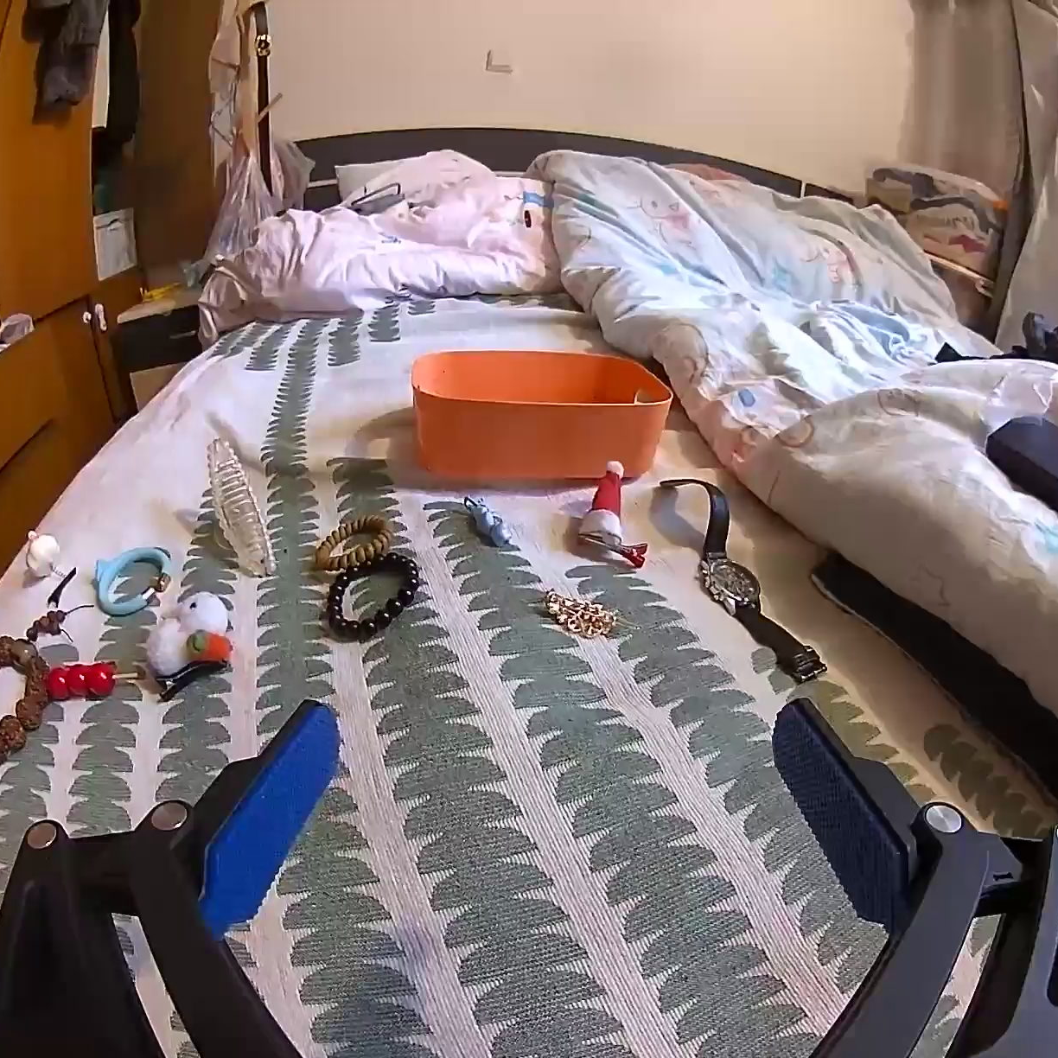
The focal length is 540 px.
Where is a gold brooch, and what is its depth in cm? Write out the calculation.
Pixel: (583, 612)
Opposite edges: (545, 608), (613, 625)
Size in pixels = sqrt((613 - 545)^2 + (625 - 608)^2) = 70 px
Physical size ≈ 3.9 cm
Distance = focal length * physical size / size in pixels = 540 * 3.9 / 70 = 30.1 cm
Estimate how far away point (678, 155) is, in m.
1.421
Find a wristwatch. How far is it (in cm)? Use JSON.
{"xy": [738, 580], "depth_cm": 34.0}
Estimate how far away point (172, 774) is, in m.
0.201
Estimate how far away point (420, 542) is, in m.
0.344
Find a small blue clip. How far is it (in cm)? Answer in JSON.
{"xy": [487, 519], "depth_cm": 34.4}
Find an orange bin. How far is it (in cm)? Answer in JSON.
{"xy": [535, 416], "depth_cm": 36.5}
